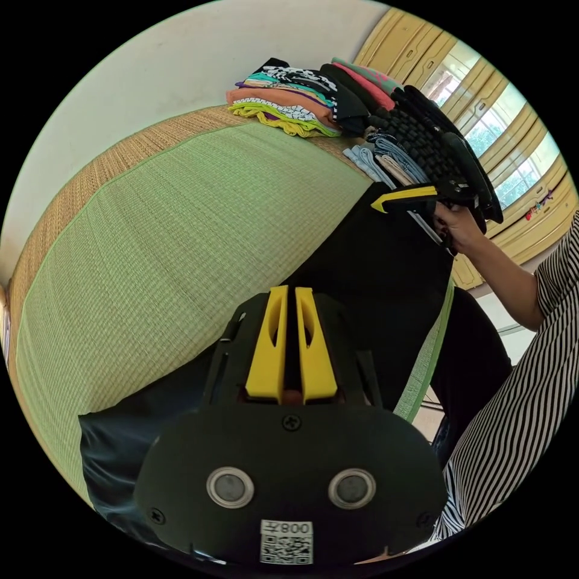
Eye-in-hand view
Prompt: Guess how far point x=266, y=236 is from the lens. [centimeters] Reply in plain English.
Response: Looks like 22.7 cm.

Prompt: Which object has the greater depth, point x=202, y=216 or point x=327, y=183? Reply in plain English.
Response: I think point x=327, y=183.

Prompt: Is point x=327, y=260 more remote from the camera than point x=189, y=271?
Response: Yes

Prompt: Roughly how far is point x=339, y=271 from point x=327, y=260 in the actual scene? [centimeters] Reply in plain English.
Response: Around 2.4 cm, point to point.

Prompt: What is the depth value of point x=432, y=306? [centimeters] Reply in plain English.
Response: It's 26.3 cm away.

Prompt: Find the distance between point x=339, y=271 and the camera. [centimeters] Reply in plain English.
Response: Roughly 24.6 cm from the viewpoint.

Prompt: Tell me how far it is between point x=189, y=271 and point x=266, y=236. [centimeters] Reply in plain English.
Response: It comes to 11.4 cm.

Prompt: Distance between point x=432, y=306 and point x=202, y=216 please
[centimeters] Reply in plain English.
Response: The distance is about 42.6 cm.

